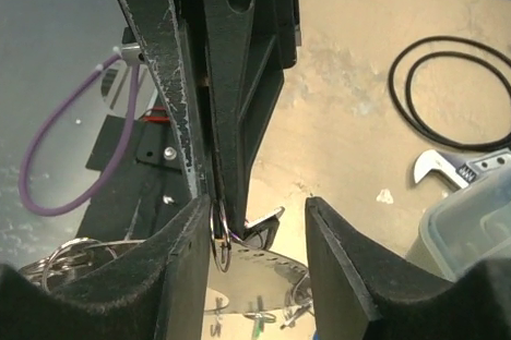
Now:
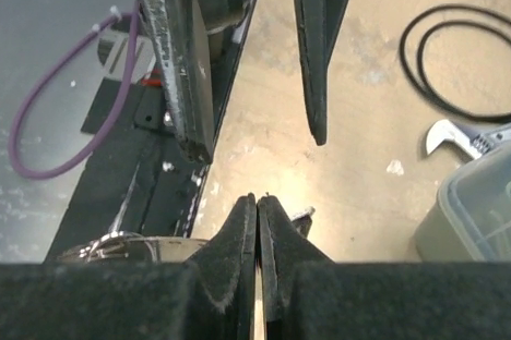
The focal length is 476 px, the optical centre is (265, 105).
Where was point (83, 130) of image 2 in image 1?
[88, 166]
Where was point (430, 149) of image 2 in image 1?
[418, 179]
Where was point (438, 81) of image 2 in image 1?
[425, 111]
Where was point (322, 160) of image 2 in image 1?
[314, 191]
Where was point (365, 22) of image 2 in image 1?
[355, 55]
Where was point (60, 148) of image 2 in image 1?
[67, 184]
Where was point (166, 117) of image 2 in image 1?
[167, 152]
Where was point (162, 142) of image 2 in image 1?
[162, 176]
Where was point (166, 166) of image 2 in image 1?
[166, 199]
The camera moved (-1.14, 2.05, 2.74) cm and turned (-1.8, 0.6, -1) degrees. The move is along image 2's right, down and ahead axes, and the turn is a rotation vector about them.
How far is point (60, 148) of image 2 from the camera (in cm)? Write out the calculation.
Match in image 1: (67, 184)
Lens distortion: small
Without the rotation = (67, 184) rotated by (1.8, -0.6, 1) degrees = (61, 166)
Shift in y = 166 − 148 = 18 px
Pixels from centre = 166 − 105 = 61 px
Depth = (focal length × move down − pixels from centre × move ahead) ÷ shift = (476 × 2.05 − 61 × 2.74) ÷ 18 = (975.8 − 167.14) ÷ 18 = 808.66 ÷ 18 = 44.9 cm
